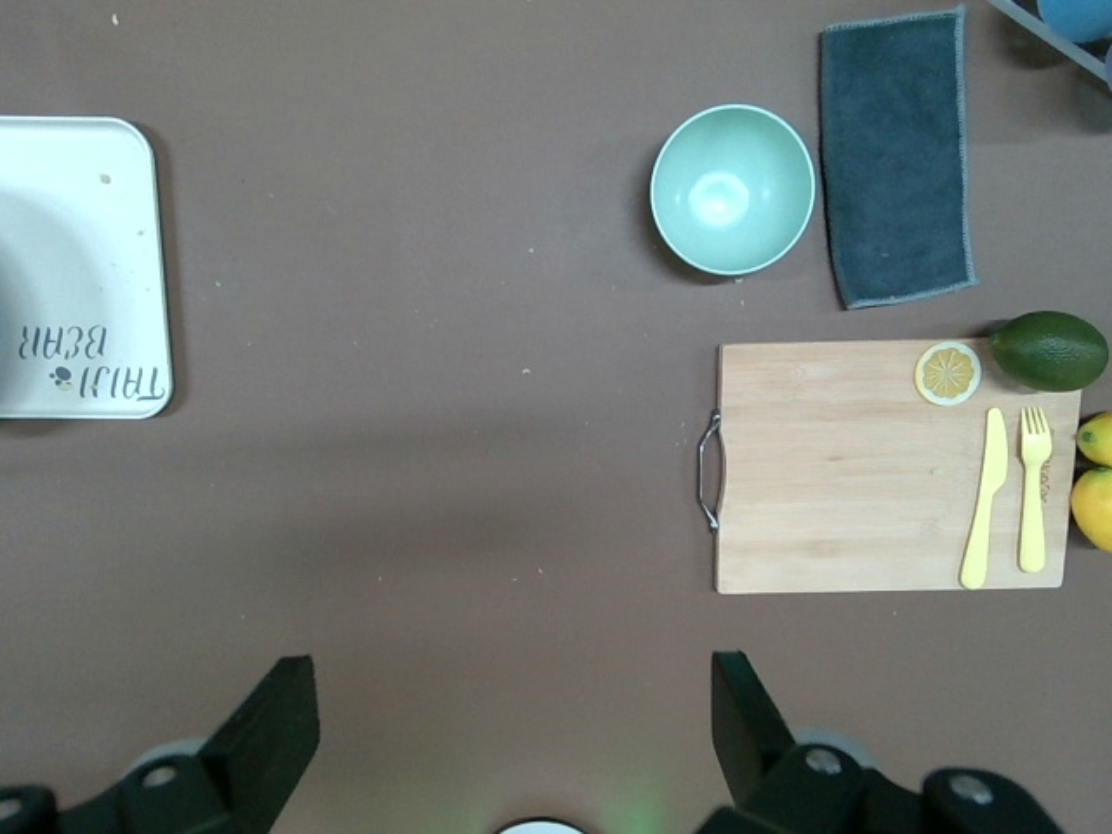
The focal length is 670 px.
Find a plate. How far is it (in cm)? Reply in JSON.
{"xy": [82, 282], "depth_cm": 60.7}
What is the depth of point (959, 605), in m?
0.646
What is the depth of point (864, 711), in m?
0.666
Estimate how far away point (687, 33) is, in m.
0.569
